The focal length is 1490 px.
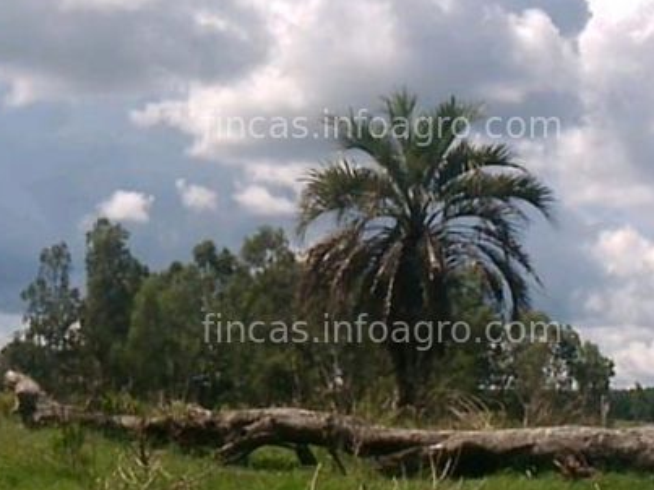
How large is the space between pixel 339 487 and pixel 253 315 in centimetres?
2279

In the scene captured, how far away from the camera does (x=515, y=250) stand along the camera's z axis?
23646 mm

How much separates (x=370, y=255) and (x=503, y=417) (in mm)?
7321

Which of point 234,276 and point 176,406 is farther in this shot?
point 234,276

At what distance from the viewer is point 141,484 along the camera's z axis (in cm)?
1131

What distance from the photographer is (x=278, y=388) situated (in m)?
31.4

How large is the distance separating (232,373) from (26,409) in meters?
15.5

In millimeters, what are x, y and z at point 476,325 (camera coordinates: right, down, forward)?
(2551, 1371, 25352)

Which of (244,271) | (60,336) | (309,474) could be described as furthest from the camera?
(244,271)

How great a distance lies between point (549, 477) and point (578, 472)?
0.95ft

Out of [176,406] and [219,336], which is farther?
[219,336]

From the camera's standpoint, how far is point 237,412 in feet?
50.9

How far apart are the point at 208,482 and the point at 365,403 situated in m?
4.32

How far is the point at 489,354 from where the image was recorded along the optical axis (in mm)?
29410

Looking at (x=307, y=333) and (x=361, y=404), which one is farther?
(x=307, y=333)

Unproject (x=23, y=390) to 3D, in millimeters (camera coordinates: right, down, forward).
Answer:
(-3511, 1688, 17362)

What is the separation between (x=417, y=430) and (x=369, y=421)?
751 millimetres

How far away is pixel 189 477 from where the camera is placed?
1218 centimetres

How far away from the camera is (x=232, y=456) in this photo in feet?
50.1

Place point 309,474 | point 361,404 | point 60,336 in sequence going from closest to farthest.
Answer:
1. point 309,474
2. point 361,404
3. point 60,336

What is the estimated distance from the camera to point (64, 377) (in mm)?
18012

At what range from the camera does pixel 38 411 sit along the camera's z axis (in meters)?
17.1

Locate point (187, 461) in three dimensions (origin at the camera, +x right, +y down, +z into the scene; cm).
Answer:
(-134, 208, 1428)
